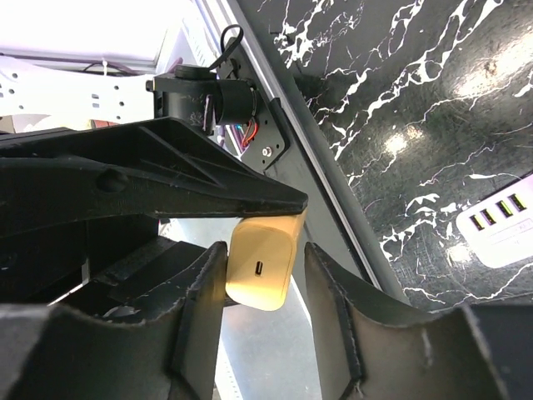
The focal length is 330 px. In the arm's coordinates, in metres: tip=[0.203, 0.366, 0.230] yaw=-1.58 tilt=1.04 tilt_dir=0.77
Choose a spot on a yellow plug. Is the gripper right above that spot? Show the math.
Yellow plug: at (263, 246)
Spot straight below the gripper: (265, 246)
Offset right in the image: about 0.011 m
Offset up in the image: about 0.005 m
Image right, in the arm's axes = (cos(yaw), sin(yaw)) = (cos(-1.58), sin(-1.58)) = (-0.009, -1.000)
Image up, in the arm's axes = (-sin(yaw), cos(yaw)) = (1.000, -0.009)
Move = offset right * image right + offset up * image up = 0.011 * (-0.009, -1.000) + 0.005 * (1.000, -0.009) = (0.005, -0.011) m
New position = tip + move = (0.203, 0.366) + (0.005, -0.011) = (0.208, 0.355) m
Distance to move = sqrt(0.005^2 + (-0.011)^2) = 0.012 m
Lined up (within 0.02 m)? 0.012 < 0.02, so yes
